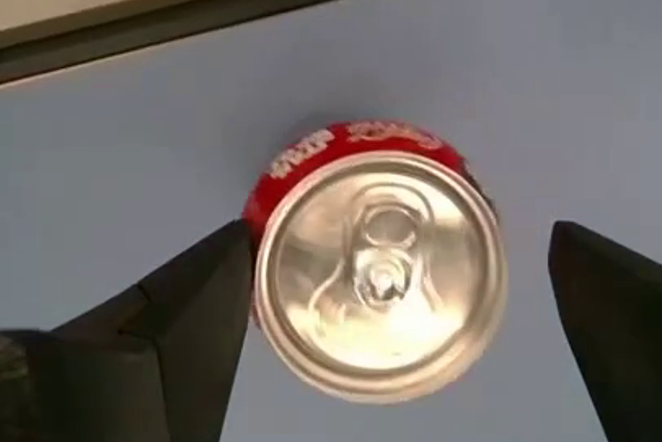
> What horizontal-and-vertical displacement aligns the gripper with the can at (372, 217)? Roughly is fine. Spell it out.
one centimetre to the left and one centimetre up
